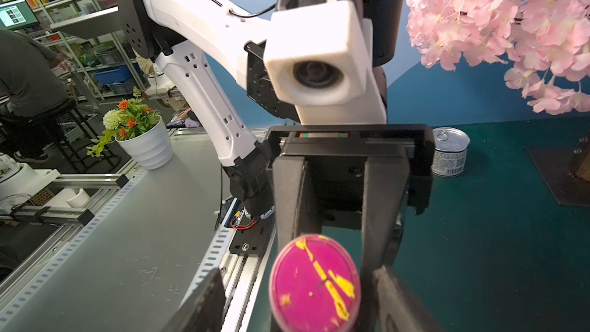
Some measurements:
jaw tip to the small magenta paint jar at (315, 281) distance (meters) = 0.010
